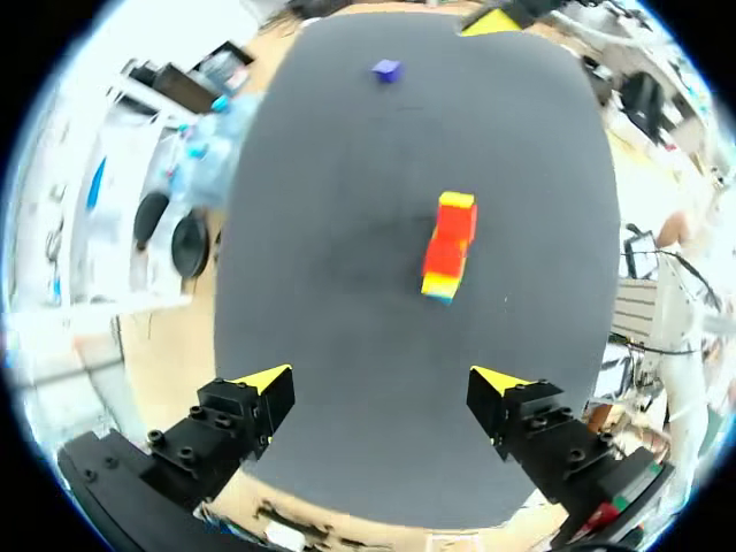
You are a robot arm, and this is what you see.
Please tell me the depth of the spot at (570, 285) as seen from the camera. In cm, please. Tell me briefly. It's 27.0 cm away.
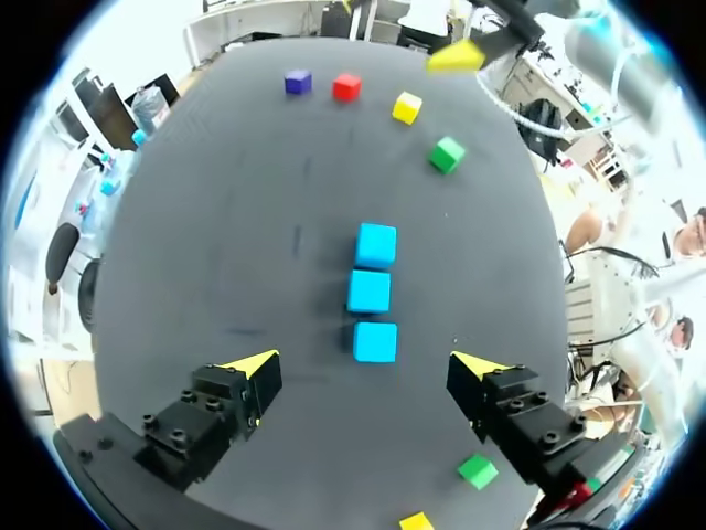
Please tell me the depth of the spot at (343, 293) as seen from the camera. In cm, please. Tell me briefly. It's 20.7 cm away.
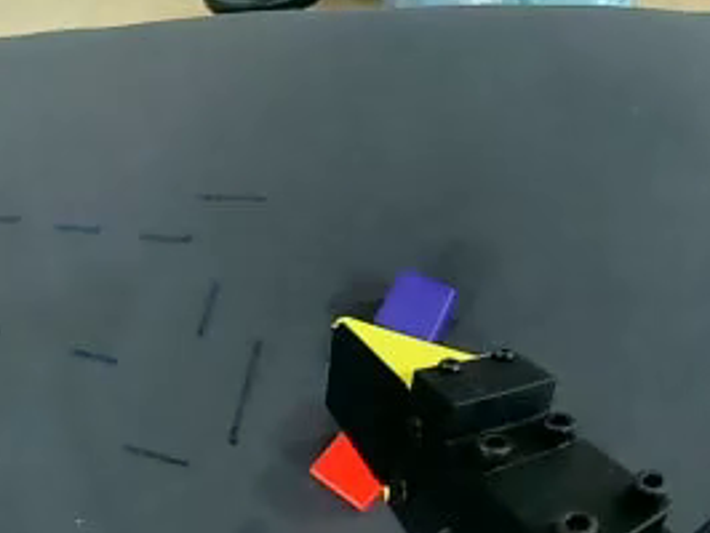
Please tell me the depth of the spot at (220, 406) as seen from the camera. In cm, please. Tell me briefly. It's 27.9 cm away.
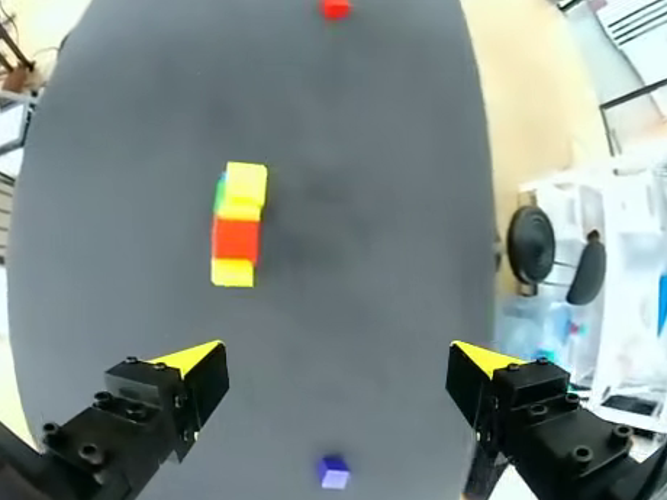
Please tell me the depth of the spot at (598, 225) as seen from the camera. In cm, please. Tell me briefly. It's 109.0 cm away.
